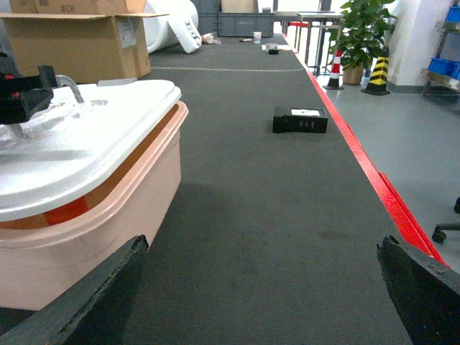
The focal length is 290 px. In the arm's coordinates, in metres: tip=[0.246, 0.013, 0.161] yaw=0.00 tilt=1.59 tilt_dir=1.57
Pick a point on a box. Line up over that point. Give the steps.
Box: pixel (108, 238)
Where the gripper would land: below the image
Error right in the image ≈ -0.121 m
Error up in the image ≈ 0.117 m
Image right, in the arm's axes = (cos(yaw), sin(yaw)) = (cos(0.00), sin(0.00)) = (1.000, 0.000)
Image up, in the arm's axes = (-sin(yaw), cos(yaw)) = (0.000, 1.000)
Move = error right * image right + error up * image up = -0.121 * (1.000, 0.000) + 0.117 * (0.000, 1.000) = (-0.121, 0.117) m
Target = tip + move = (0.246, 0.013) + (-0.121, 0.117) = (0.125, 0.130) m
Length of the move = sqrt((-0.121)^2 + 0.117^2) = 0.168 m
Lined up before the move (within 0.02 m)? 0.168 >= 0.02, so no
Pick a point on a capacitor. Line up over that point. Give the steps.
Capacitor: pixel (68, 211)
Where the gripper would land: below the image
Error right in the image ≈ -0.133 m
Error up in the image ≈ 0.094 m
Image right, in the arm's axes = (cos(yaw), sin(yaw)) = (cos(0.00), sin(0.00)) = (1.000, 0.000)
Image up, in the arm's axes = (-sin(yaw), cos(yaw)) = (0.000, 1.000)
Move = error right * image right + error up * image up = -0.133 * (1.000, 0.000) + 0.094 * (0.000, 1.000) = (-0.133, 0.094) m
Target = tip + move = (0.246, 0.013) + (-0.133, 0.094) = (0.113, 0.107) m
Length of the move = sqrt((-0.133)^2 + 0.094^2) = 0.163 m
Lined up before the move (within 0.02 m)? 0.163 >= 0.02, so no
